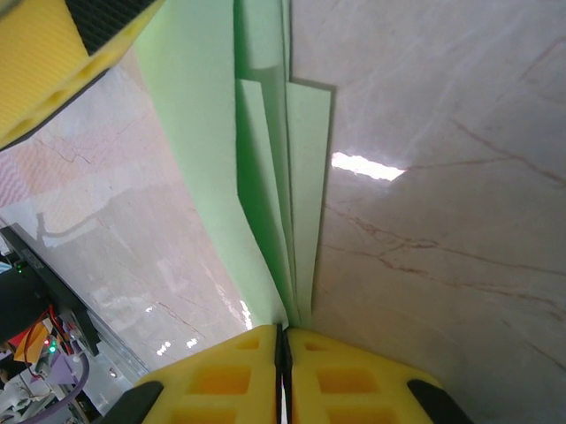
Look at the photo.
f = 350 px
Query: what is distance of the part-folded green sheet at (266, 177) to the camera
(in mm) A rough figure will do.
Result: Depth: 69 mm.
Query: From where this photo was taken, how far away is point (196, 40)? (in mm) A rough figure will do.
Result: Point (196, 40) sits about 65 mm away.
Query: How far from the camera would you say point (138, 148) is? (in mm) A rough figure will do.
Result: Approximately 102 mm.
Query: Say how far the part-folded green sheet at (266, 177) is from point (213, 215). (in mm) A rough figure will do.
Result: Best guess: 26 mm.
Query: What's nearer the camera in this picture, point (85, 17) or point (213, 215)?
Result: point (85, 17)
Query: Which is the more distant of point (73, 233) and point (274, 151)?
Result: That would be point (73, 233).
